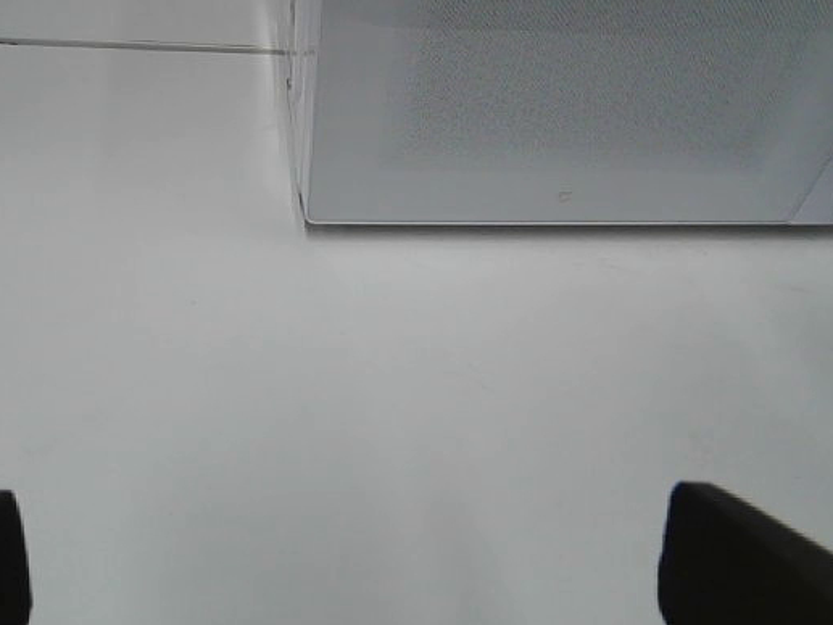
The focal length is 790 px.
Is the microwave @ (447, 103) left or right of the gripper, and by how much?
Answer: right: 6.2 cm
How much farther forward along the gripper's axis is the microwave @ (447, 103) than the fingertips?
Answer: 37.9 cm
